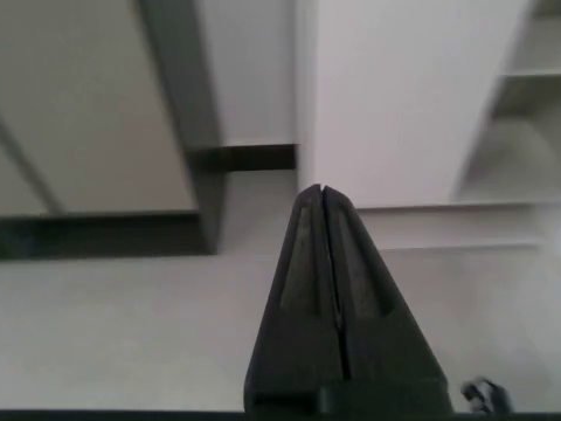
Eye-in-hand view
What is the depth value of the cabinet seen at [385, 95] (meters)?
Depth: 0.439 meters.
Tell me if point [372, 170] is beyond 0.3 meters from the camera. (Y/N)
Y
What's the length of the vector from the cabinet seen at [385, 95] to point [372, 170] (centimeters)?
I'd say 11.5 centimeters.
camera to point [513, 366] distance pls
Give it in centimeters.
Somewhere near 54.2 centimeters.
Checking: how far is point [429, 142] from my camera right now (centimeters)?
It's about 48.6 centimeters away.
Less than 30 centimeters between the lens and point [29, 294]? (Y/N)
N
